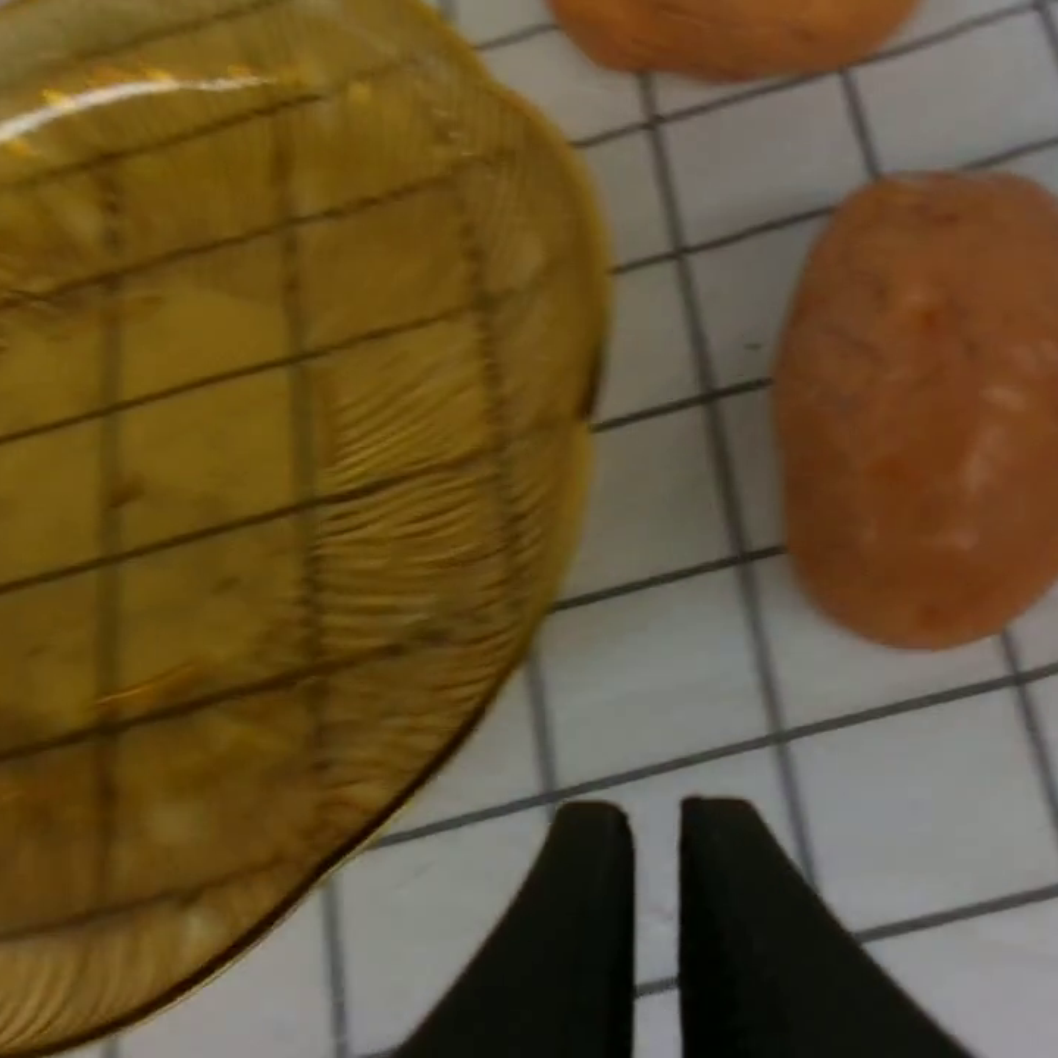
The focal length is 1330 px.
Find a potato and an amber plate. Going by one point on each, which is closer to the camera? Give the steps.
Potato: pixel (948, 384), depth ~ 22.9 cm
Amber plate: pixel (118, 343), depth ~ 33.7 cm
Comparison: 22.9 < 33.7
Closer: potato
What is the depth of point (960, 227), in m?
0.239
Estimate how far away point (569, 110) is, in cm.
34.1
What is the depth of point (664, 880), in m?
0.261
